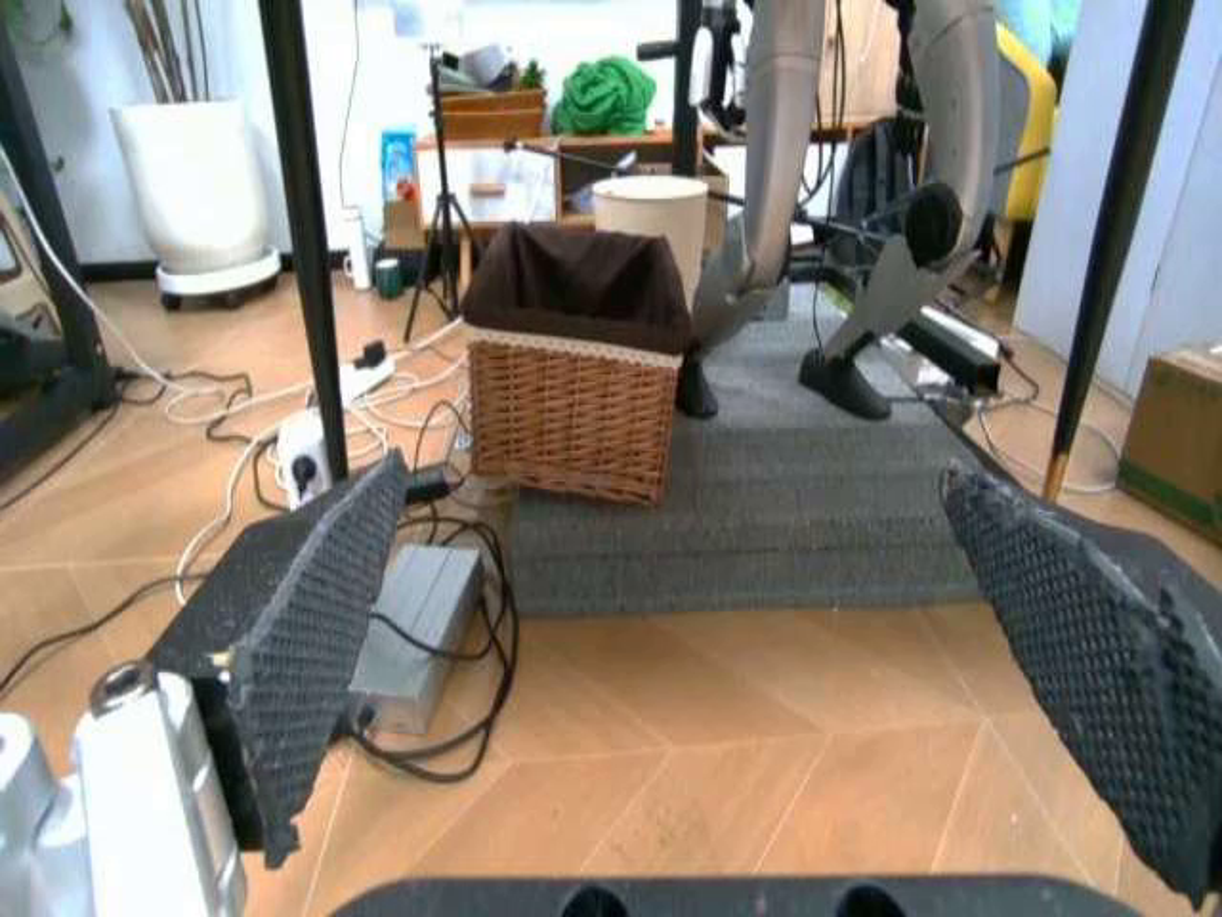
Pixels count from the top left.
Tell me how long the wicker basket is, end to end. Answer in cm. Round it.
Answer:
29 centimeters.
